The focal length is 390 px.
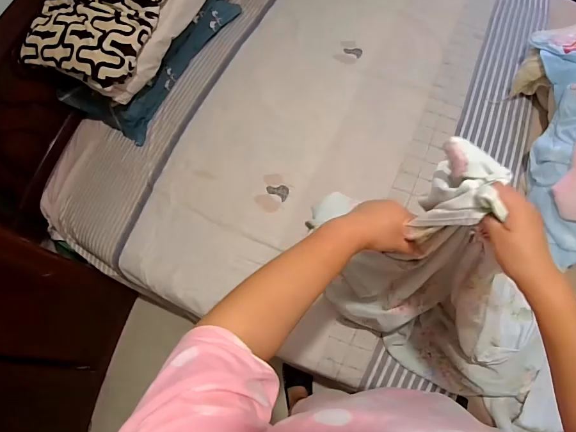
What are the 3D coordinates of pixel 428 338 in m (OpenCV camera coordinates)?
(0.357, 0.324, 0.945)

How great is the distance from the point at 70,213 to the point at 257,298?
124.4cm

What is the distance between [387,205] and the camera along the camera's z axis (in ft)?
1.761

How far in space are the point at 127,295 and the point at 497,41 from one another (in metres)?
1.826

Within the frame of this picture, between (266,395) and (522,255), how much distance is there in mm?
302

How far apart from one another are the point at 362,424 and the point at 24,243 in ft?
4.819

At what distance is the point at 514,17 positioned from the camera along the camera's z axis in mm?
1307

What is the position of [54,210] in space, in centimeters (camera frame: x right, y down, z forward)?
(-94.4, -1.6, 137.3)

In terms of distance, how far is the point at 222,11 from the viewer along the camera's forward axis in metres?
1.476

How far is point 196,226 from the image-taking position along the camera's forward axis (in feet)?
4.098

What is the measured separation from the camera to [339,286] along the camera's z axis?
84.4 cm

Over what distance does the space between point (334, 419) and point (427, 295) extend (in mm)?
622

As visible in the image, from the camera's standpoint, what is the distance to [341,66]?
4.419 ft

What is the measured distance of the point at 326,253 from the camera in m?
0.468

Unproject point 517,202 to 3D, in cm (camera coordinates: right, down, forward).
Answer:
(24.2, -1.4, 36.6)

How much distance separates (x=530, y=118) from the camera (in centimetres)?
112.7

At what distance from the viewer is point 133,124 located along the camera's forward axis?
137.7 centimetres
